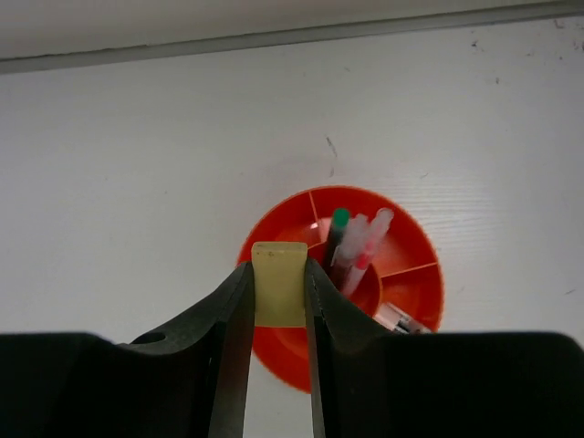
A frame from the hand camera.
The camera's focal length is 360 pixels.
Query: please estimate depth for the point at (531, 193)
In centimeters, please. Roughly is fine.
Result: 34 centimeters
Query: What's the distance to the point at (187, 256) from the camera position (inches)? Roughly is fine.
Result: 15 inches
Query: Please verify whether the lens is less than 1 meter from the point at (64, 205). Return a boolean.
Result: True
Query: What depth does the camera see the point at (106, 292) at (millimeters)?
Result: 383 millimeters
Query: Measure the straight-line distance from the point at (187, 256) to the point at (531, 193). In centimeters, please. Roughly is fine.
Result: 34 centimeters
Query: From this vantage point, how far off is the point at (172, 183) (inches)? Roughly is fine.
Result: 15 inches
